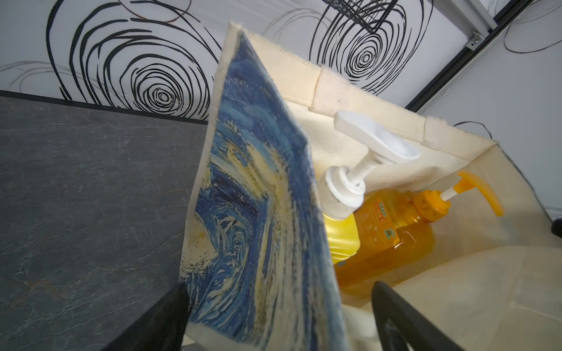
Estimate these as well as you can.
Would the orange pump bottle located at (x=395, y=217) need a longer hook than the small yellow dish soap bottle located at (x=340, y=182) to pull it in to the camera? Yes.
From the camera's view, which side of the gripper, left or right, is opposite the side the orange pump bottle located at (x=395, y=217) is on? Left.
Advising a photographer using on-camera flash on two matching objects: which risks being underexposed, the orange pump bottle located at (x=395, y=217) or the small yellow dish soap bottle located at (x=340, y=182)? The orange pump bottle.
